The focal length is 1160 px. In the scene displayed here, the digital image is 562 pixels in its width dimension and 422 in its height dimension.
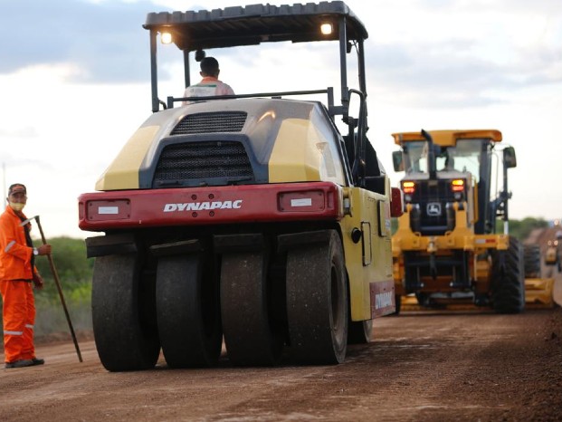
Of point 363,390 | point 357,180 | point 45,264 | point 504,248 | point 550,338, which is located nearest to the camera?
point 363,390

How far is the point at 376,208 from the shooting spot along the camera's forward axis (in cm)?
1175

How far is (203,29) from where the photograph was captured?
1246cm

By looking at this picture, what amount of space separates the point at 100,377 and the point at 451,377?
2930 millimetres

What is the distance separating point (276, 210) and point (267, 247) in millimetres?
598

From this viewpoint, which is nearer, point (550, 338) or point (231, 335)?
point (231, 335)

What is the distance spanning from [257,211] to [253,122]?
3.37 ft

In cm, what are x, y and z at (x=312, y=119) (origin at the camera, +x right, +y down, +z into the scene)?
(29, -83, 1051)

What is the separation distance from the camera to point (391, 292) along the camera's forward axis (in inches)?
493

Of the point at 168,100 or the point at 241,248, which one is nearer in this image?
the point at 241,248

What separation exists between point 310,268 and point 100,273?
187 centimetres

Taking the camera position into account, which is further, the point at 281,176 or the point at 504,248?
the point at 504,248

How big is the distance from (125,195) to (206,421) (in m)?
3.61

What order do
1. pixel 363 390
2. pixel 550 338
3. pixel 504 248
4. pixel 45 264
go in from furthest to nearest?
pixel 45 264 > pixel 504 248 > pixel 550 338 > pixel 363 390

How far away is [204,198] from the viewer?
963 centimetres

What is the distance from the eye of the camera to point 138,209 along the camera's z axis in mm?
9726

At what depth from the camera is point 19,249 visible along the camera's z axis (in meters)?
12.0

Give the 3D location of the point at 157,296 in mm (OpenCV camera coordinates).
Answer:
(-1040, 723, 9857)

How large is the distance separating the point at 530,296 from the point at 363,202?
1478 centimetres

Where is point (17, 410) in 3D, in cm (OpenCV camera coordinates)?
(-167, 127, 743)

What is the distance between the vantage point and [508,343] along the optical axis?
43.0ft

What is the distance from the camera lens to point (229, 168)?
9975mm

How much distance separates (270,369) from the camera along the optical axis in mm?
9713
